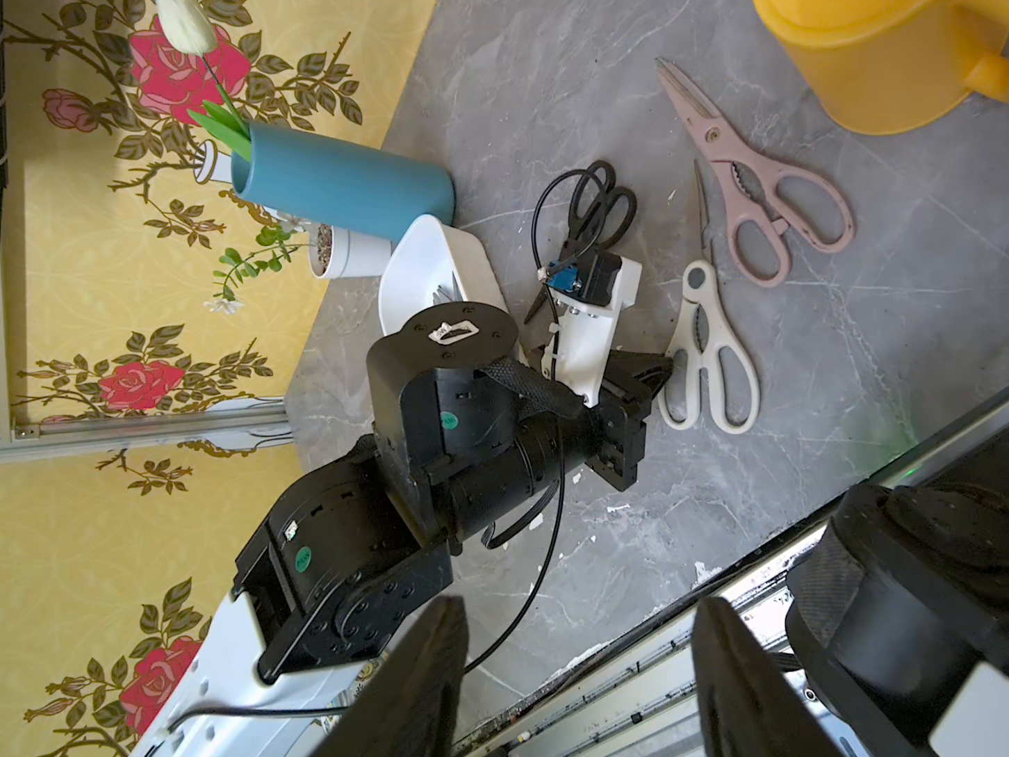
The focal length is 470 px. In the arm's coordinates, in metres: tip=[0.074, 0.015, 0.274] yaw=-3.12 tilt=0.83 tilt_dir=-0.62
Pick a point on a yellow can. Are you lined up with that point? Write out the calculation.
Yellow can: at (891, 14)
Spot straight below the gripper: (851, 438)
Offset right in the image ≈ 0.035 m
Offset up in the image ≈ 0.176 m
Image right, in the arm's axes = (cos(yaw), sin(yaw)) = (cos(-3.12), sin(-3.12)) = (-1.000, -0.022)
Image up, in the arm's axes = (-sin(yaw), cos(yaw)) = (0.022, -1.000)
Move = offset right × image right + offset up × image up = 0.035 × (-1.000, -0.022) + 0.176 × (0.022, -1.000) = (-0.031, -0.177) m
Goal = tip + move = (0.074, 0.015) + (-0.031, -0.177) = (0.043, -0.162) m
Length of the move = √((-0.031)² + (-0.177)²) = 0.180 m
Lined up (within 0.02 m)? 0.180 ≥ 0.02, so no
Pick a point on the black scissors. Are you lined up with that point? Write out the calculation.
Black scissors: at (586, 223)
Spot straight below the gripper: (851, 438)
Offset right in the image ≈ -0.212 m
Offset up in the image ≈ 0.162 m
Image right, in the arm's axes = (cos(yaw), sin(yaw)) = (cos(-3.12), sin(-3.12)) = (-1.000, -0.022)
Image up, in the arm's axes = (-sin(yaw), cos(yaw)) = (0.022, -1.000)
Move = offset right × image right + offset up × image up = -0.212 × (-1.000, -0.022) + 0.162 × (0.022, -1.000) = (0.216, -0.157) m
Goal = tip + move = (0.074, 0.015) + (0.216, -0.157) = (0.290, -0.142) m
Length of the move = √(0.216² + (-0.157)²) = 0.267 m
Lined up (within 0.02 m)? 0.267 ≥ 0.02, so no
